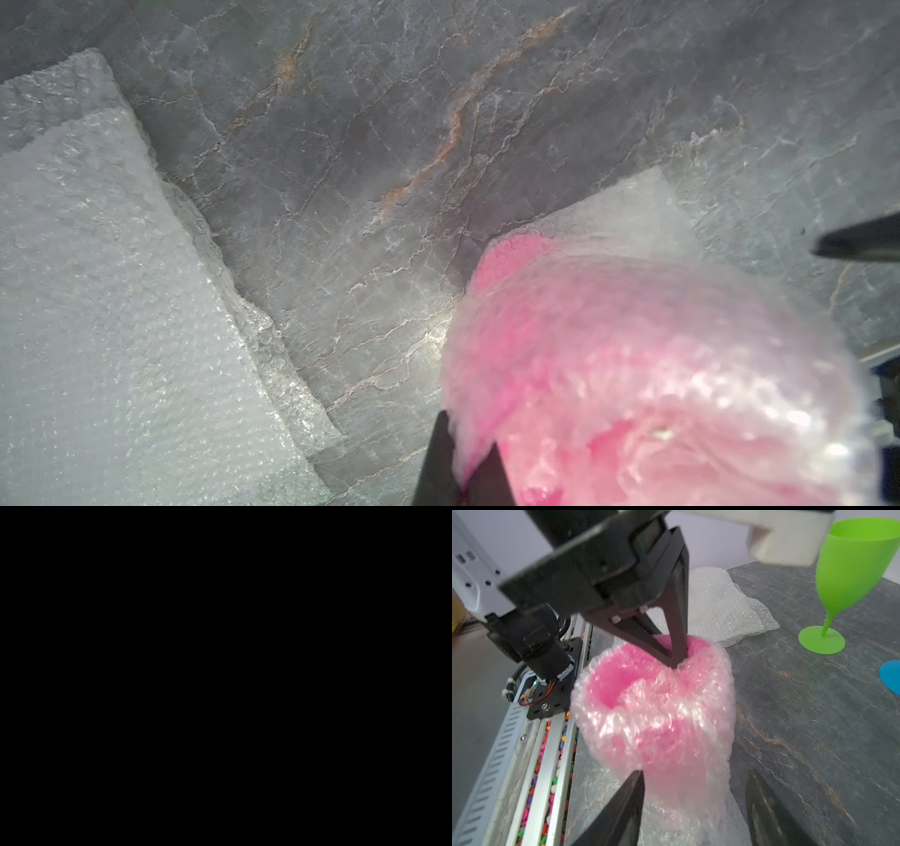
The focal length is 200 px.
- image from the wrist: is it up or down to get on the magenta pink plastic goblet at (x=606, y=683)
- Up.
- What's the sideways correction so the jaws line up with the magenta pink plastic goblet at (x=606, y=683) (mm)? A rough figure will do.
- Left: 58 millimeters.
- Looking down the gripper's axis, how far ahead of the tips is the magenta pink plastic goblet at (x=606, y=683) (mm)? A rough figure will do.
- ~50 millimeters.
